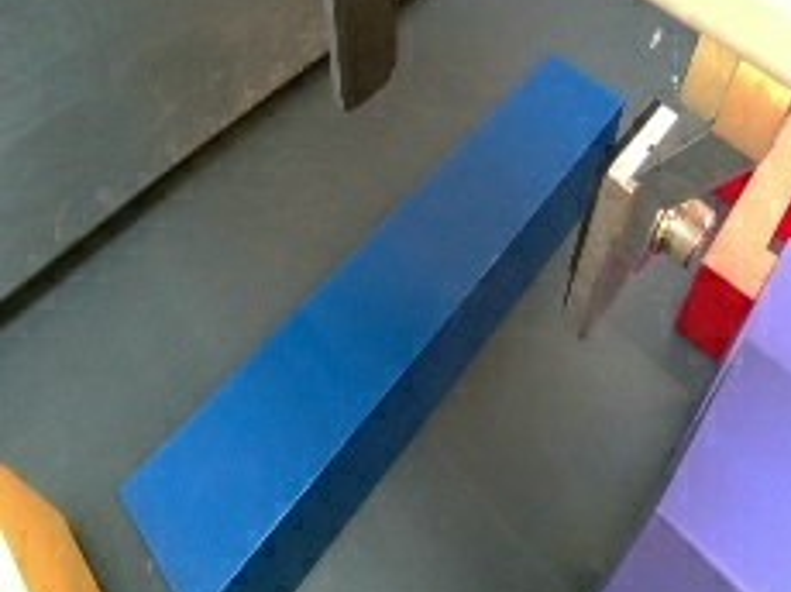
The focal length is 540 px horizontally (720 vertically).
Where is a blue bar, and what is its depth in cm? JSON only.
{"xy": [239, 504], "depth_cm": 14.0}
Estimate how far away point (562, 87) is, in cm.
21.9
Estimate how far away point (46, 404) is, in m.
0.195
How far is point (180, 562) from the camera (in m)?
0.133
